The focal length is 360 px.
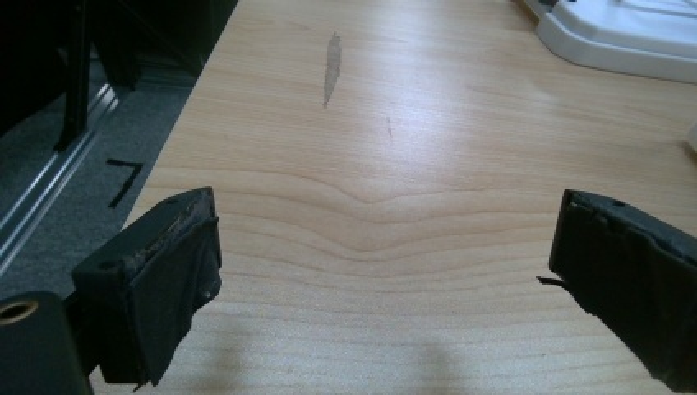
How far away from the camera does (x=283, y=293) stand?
0.392 ft

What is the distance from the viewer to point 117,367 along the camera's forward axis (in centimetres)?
6.1

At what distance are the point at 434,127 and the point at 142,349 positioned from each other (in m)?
0.170

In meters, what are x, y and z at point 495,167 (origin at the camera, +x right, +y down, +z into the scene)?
(0.074, -0.016, 0.180)

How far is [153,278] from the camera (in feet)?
0.204

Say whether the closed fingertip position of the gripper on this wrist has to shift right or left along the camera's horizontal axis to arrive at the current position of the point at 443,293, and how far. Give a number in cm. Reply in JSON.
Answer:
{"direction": "right", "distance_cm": 2.4}

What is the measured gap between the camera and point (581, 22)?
0.266 metres

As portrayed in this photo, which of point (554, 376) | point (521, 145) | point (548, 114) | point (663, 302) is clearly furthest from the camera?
point (548, 114)

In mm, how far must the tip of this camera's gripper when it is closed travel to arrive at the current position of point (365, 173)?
53

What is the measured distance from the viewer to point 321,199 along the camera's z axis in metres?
0.149

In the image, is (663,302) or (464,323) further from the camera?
(464,323)

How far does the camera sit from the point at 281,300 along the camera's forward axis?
118 millimetres

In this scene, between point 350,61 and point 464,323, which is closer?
point 464,323

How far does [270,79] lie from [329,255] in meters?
0.118

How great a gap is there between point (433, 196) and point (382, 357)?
0.075m

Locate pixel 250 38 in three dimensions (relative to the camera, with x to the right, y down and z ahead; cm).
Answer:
(-6.3, -10.2, 22.8)

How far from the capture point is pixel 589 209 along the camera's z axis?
0.077 metres

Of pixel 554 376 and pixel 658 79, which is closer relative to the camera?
pixel 554 376

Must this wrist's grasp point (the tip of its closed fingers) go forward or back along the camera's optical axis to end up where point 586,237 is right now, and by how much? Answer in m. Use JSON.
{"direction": "back", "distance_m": 0.035}

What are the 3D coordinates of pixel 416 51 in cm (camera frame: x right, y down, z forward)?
(4.8, -10.2, 25.0)

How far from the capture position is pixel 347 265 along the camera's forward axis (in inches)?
5.12

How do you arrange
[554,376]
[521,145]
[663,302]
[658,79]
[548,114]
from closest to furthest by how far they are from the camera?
[663,302], [554,376], [521,145], [548,114], [658,79]

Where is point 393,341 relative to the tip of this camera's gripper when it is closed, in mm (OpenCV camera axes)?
(5, 39, 1)

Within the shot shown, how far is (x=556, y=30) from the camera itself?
0.279m

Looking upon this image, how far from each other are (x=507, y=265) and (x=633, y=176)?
112 mm

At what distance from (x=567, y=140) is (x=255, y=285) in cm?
19.0

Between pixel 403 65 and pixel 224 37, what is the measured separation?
0.117m
